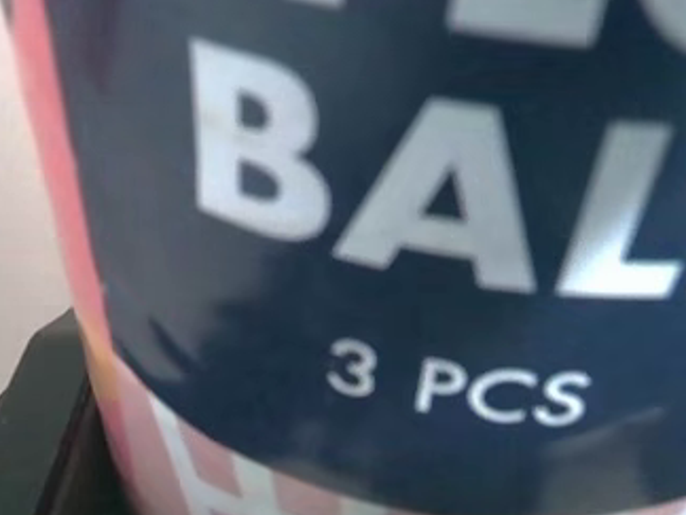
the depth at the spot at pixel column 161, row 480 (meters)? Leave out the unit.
0.060
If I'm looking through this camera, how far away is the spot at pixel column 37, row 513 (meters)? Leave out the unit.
0.057
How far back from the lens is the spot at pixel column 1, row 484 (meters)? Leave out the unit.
0.059
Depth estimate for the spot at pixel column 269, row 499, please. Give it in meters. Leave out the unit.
0.056
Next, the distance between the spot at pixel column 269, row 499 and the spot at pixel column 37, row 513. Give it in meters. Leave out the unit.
0.017
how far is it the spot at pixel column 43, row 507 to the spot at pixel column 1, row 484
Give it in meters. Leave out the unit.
0.004
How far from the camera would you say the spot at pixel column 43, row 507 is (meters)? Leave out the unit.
0.058
